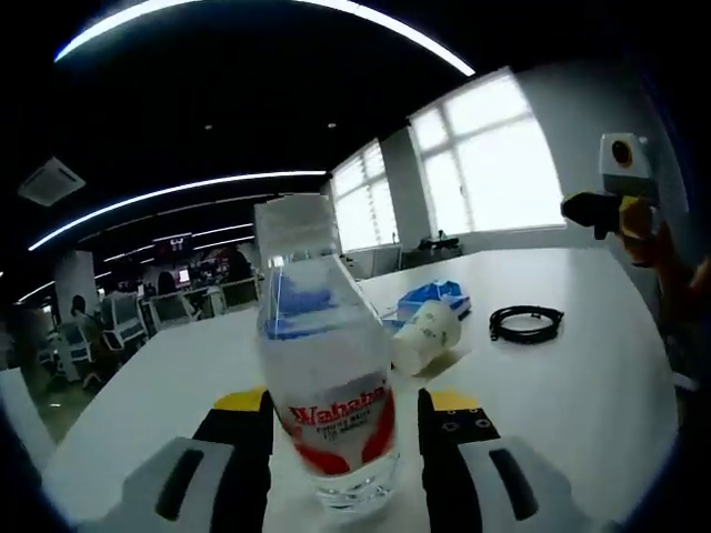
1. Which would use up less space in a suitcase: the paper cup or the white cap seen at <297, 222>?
The white cap
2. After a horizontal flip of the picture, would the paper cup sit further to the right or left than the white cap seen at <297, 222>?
Left
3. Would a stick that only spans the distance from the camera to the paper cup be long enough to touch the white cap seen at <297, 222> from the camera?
Yes
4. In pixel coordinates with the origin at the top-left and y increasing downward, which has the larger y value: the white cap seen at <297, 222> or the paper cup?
The paper cup
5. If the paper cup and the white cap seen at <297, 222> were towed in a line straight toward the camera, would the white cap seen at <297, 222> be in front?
Yes
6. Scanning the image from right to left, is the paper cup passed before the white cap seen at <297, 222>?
Yes
